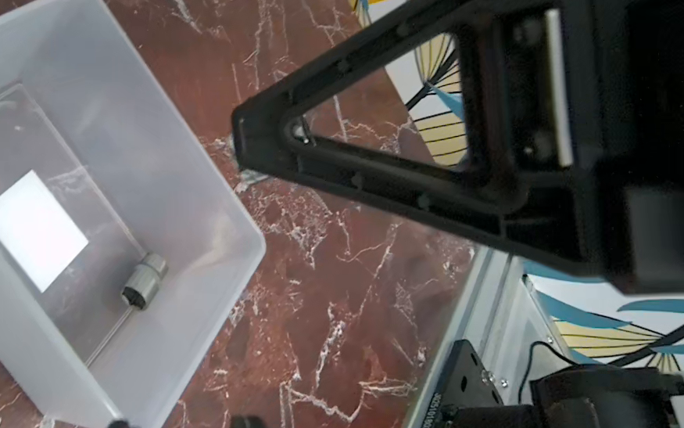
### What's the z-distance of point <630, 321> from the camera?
72.4 cm.

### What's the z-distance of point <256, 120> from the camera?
13.5 cm.

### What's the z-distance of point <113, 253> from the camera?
25.9 cm.

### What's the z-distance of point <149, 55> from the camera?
32.2 cm.

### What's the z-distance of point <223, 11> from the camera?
40.4 cm.

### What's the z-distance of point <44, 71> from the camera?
22.9 cm.

